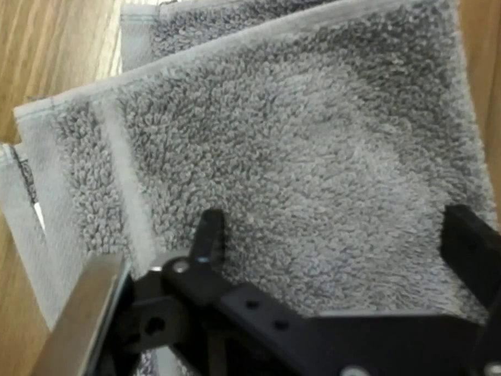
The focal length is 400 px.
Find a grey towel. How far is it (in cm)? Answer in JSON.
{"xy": [295, 125], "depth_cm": 16.6}
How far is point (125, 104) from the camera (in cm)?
16.6
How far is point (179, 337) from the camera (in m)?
0.115
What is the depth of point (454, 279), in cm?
16.9
